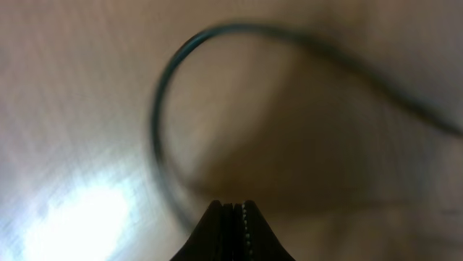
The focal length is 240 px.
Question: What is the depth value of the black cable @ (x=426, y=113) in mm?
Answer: About 149 mm.

